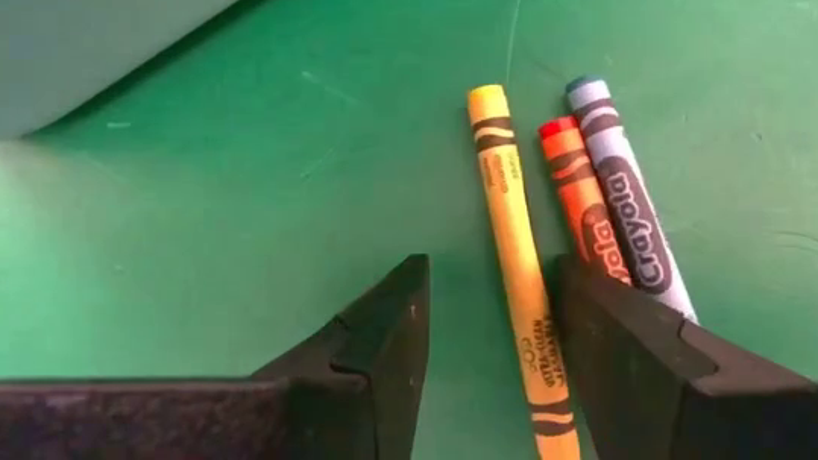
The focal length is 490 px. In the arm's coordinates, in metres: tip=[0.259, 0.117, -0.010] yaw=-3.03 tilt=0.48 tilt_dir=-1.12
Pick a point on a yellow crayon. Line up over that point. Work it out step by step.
Yellow crayon: at (510, 263)
Going straight down, the gripper lands at: (495, 276)
Error right in the image ≈ 0.004 m
Error up in the image ≈ 0.004 m
Image right, in the arm's axes = (cos(yaw), sin(yaw)) = (cos(-3.03), sin(-3.03)) = (-0.994, -0.111)
Image up, in the arm's axes = (-sin(yaw), cos(yaw)) = (0.111, -0.994)
Move = error right * image right + error up * image up = 0.004 * (-0.994, -0.111) + 0.004 * (0.111, -0.994) = (-0.004, -0.004) m
Target = tip + move = (0.259, 0.117) + (-0.004, -0.004) = (0.255, 0.113) m
Length of the move = sqrt((-0.004)^2 + (-0.004)^2) = 0.006 m
Already lined up (within 0.02 m)? 0.006 < 0.02, so yes
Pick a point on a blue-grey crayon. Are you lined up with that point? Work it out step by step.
Blue-grey crayon: at (626, 210)
Going straight down, the gripper lands at: (495, 276)
Error right in the image ≈ 0.027 m
Error up in the image ≈ 0.014 m
Image right, in the arm's axes = (cos(yaw), sin(yaw)) = (cos(-3.03), sin(-3.03)) = (-0.994, -0.111)
Image up, in the arm's axes = (-sin(yaw), cos(yaw)) = (0.111, -0.994)
Move = error right * image right + error up * image up = 0.027 * (-0.994, -0.111) + 0.014 * (0.111, -0.994) = (-0.025, -0.017) m
Target = tip + move = (0.259, 0.117) + (-0.025, -0.017) = (0.234, 0.100) m
Length of the move = sqrt((-0.025)^2 + (-0.017)^2) = 0.030 m
Lined up (within 0.02 m)? 0.030 >= 0.02, so no
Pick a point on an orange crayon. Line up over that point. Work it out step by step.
Orange crayon: at (571, 195)
Going straight down, the gripper lands at: (495, 276)
Error right in the image ≈ 0.016 m
Error up in the image ≈ 0.017 m
Image right, in the arm's axes = (cos(yaw), sin(yaw)) = (cos(-3.03), sin(-3.03)) = (-0.994, -0.111)
Image up, in the arm's axes = (-sin(yaw), cos(yaw)) = (0.111, -0.994)
Move = error right * image right + error up * image up = 0.016 * (-0.994, -0.111) + 0.017 * (0.111, -0.994) = (-0.014, -0.019) m
Target = tip + move = (0.259, 0.117) + (-0.014, -0.019) = (0.245, 0.098) m
Length of the move = sqrt((-0.014)^2 + (-0.019)^2) = 0.024 m
Already lined up (within 0.02 m)? 0.024 >= 0.02, so no
